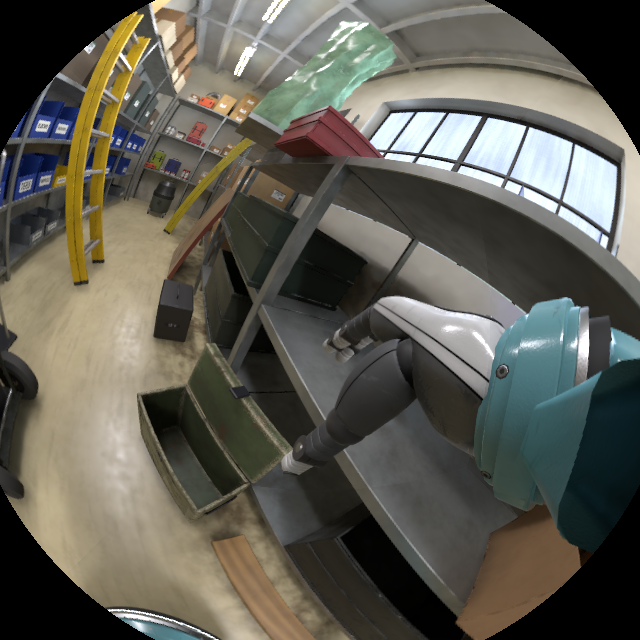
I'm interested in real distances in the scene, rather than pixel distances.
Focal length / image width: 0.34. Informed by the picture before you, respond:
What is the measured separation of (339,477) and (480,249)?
2.909 feet

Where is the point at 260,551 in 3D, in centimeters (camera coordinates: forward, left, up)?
(46.7, 23.0, -89.3)

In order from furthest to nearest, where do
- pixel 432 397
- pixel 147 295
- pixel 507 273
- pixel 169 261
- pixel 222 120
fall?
pixel 222 120, pixel 169 261, pixel 147 295, pixel 507 273, pixel 432 397

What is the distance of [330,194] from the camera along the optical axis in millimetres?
500

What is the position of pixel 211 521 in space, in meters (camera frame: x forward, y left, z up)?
(0.491, 0.411, -0.763)

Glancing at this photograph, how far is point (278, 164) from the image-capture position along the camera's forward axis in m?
0.826

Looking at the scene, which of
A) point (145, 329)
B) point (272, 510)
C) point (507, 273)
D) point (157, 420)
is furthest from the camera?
point (145, 329)

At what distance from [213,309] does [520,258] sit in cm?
118.5

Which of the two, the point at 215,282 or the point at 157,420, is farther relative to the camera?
the point at 215,282

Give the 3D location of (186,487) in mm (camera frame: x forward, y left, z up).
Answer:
(549, 519, -651)

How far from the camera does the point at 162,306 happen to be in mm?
984

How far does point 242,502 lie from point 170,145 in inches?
211.18

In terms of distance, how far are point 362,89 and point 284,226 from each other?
9.036 ft

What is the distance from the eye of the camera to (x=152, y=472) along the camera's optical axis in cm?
51.3

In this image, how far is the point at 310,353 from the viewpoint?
0.531 meters

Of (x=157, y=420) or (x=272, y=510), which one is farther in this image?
(x=157, y=420)

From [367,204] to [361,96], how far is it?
2260mm

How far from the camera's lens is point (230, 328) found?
3.023 feet

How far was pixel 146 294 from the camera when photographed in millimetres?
1288

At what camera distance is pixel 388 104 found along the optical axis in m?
1.237

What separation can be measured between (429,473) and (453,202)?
21.71 inches

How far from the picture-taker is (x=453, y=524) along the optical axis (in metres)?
0.230

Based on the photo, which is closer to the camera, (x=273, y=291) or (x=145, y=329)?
(x=273, y=291)
